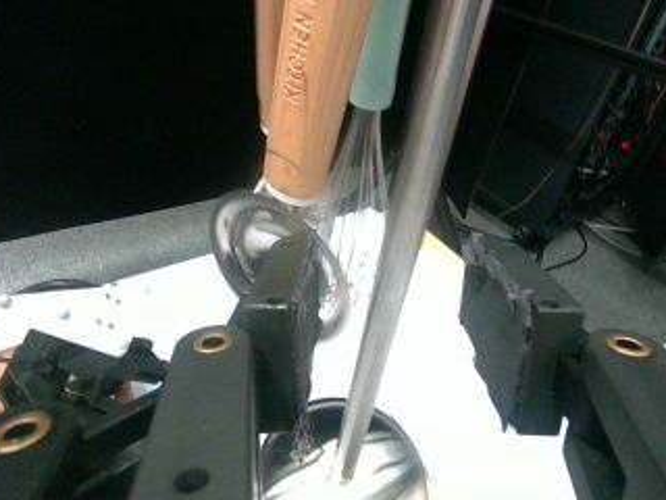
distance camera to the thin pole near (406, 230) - 18.9 cm.
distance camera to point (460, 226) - 163.2 cm.
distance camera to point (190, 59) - 115.1 cm.
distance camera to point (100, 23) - 100.1 cm.
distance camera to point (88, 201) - 123.1 cm.
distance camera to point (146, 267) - 128.2 cm.
